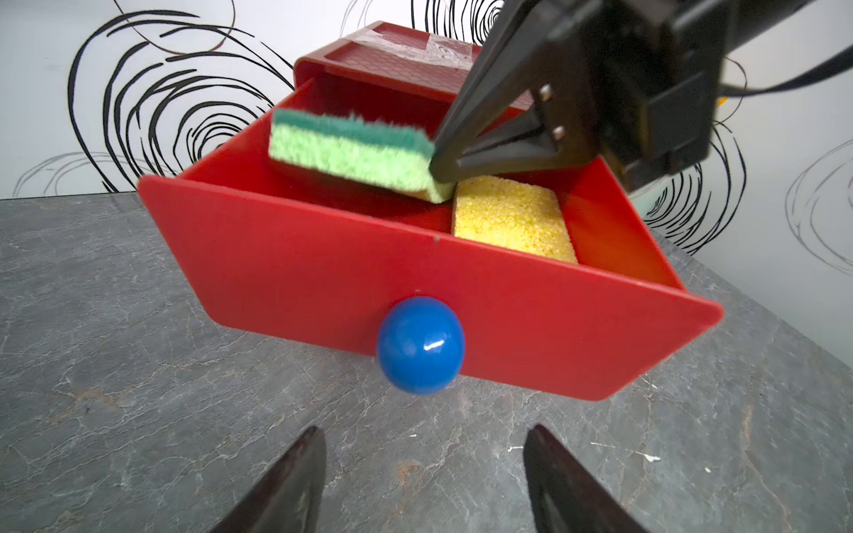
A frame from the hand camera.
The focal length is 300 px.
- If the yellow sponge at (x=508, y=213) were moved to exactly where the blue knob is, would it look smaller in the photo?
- No.
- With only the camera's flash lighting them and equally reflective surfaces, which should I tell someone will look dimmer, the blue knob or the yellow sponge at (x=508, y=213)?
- The yellow sponge.
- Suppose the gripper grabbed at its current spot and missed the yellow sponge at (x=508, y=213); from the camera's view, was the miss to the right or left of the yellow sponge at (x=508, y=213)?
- Left.
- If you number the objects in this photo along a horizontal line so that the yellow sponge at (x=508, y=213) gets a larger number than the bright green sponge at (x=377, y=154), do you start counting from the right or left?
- Left.
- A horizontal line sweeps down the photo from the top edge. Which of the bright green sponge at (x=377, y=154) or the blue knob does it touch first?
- The bright green sponge.
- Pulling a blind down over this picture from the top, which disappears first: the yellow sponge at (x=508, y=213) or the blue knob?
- The yellow sponge.
